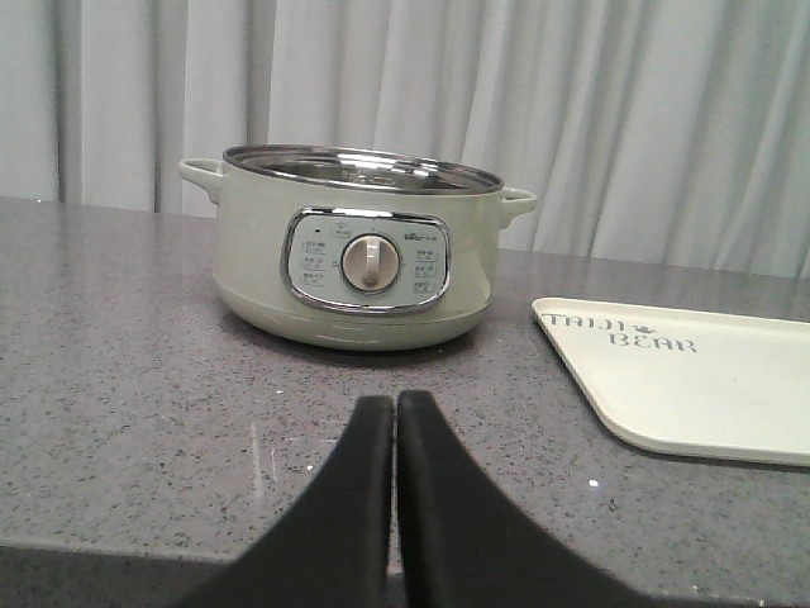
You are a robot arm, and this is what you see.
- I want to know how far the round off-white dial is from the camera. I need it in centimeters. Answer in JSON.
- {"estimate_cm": 41.9}
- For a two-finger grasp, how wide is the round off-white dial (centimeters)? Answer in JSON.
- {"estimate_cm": 3.9}
